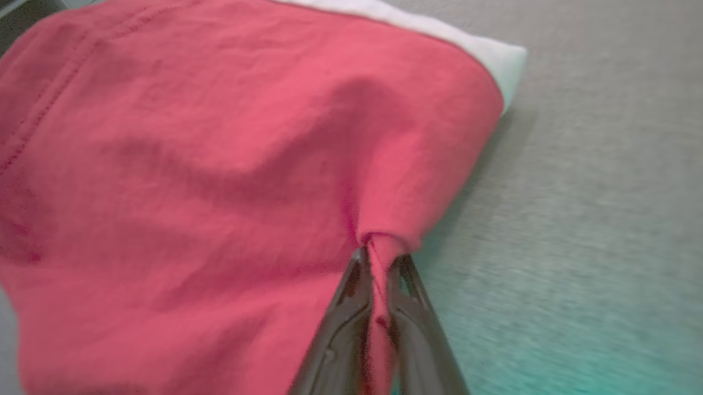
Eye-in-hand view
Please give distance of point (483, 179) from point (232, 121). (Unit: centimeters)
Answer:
8.6 centimeters.
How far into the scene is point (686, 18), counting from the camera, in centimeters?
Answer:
13.1 centimeters.
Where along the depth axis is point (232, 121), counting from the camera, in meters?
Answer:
0.110 meters.
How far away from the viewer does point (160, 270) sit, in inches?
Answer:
3.9 inches.
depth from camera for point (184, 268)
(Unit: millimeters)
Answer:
96 millimeters.
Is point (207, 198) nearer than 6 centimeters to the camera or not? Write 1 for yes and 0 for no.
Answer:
0
